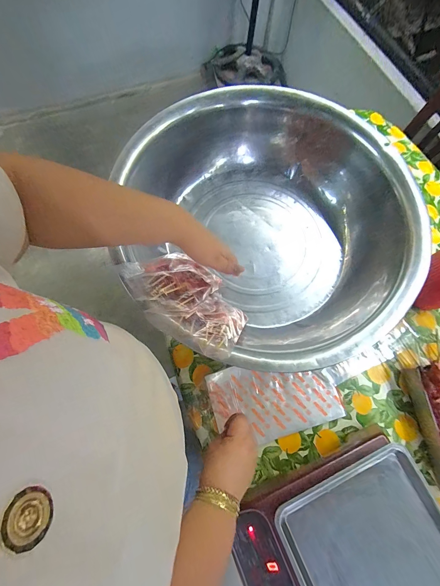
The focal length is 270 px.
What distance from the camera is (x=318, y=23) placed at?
1.46 meters

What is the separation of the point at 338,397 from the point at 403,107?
1.23 m

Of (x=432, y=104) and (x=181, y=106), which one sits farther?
(x=432, y=104)

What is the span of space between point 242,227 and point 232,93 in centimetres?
29.0

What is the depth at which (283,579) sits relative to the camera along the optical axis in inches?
16.31

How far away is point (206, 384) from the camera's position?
532 millimetres

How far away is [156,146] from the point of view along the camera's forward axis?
0.57 metres

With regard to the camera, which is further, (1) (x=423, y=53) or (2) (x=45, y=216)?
(1) (x=423, y=53)

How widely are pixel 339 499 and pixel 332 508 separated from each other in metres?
0.02

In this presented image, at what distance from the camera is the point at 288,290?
626 mm

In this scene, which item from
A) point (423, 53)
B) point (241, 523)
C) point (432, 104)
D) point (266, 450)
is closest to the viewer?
point (241, 523)

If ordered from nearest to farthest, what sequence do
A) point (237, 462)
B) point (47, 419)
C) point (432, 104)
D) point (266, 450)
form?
point (47, 419), point (237, 462), point (266, 450), point (432, 104)

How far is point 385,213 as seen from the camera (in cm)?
56.6

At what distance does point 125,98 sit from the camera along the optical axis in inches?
64.15

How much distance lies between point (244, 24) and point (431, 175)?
1.83 meters

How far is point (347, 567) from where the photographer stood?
40.2 cm

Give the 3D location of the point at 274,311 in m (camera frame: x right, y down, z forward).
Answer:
(0.122, 0.041, 0.606)

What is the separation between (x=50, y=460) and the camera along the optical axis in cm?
15.3

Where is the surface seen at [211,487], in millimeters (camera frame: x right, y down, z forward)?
(-13, 278, 390)

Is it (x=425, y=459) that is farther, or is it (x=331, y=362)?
(x=425, y=459)

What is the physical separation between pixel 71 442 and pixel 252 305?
0.48 m

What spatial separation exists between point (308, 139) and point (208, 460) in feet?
2.31

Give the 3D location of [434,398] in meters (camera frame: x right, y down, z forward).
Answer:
(0.409, 0.200, 0.520)
